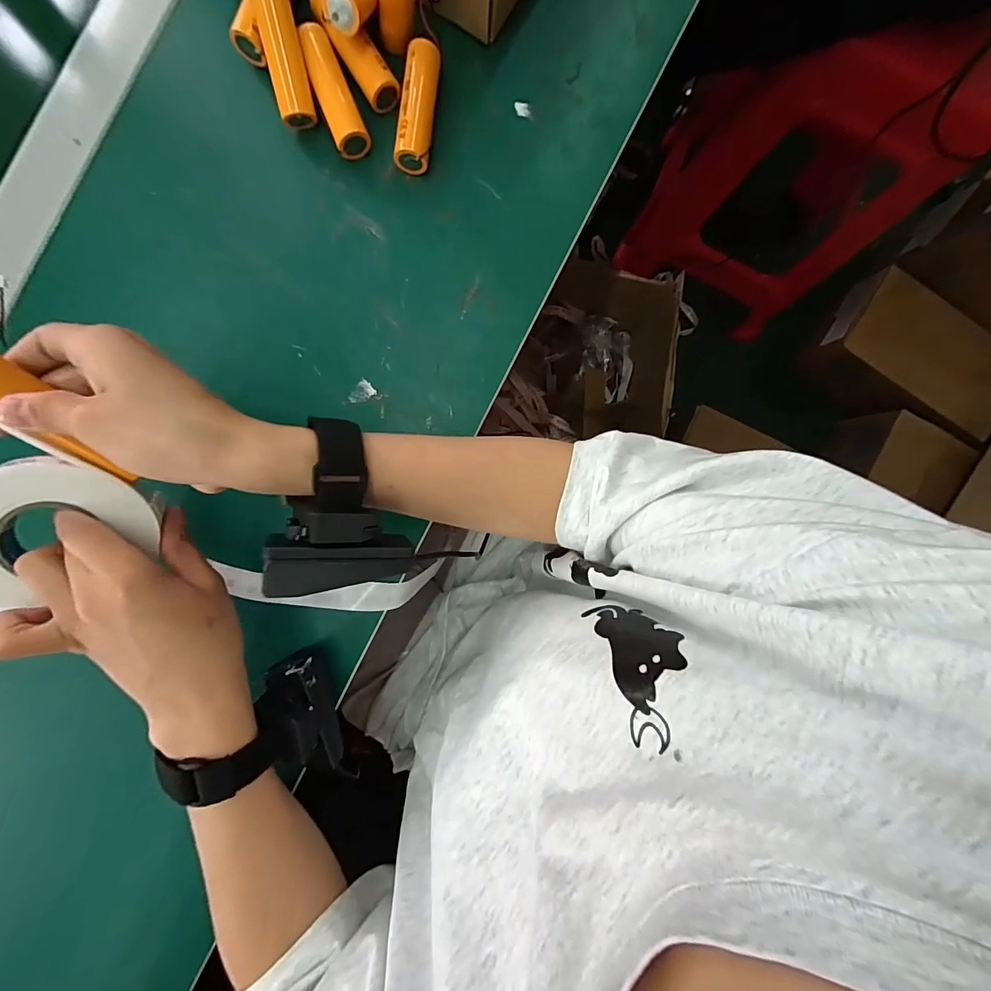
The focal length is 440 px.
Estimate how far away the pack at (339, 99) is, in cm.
28.5
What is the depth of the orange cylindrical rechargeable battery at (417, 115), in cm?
28.8
